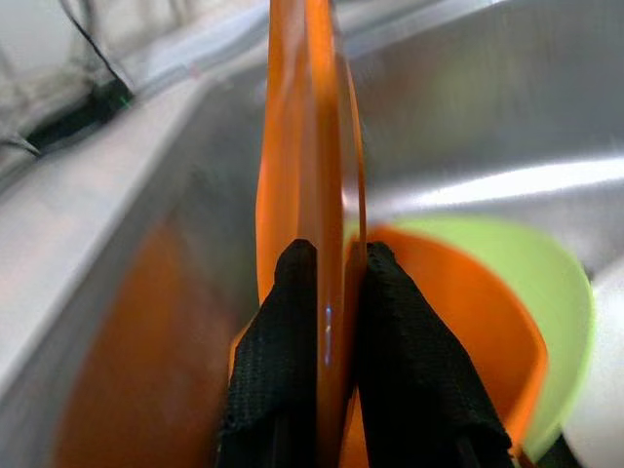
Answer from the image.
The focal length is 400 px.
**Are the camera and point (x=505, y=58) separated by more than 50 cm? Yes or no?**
no

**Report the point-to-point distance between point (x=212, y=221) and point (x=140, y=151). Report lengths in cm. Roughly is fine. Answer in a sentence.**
The distance is about 10 cm.

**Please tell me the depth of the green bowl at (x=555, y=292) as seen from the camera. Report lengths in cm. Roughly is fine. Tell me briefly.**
Depth: 24 cm.

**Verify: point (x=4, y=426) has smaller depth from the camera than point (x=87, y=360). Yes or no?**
yes

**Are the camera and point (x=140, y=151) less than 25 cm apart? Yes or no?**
no

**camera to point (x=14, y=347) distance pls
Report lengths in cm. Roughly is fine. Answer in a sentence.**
The depth is 20 cm.

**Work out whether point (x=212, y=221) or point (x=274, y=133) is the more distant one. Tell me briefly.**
point (x=212, y=221)

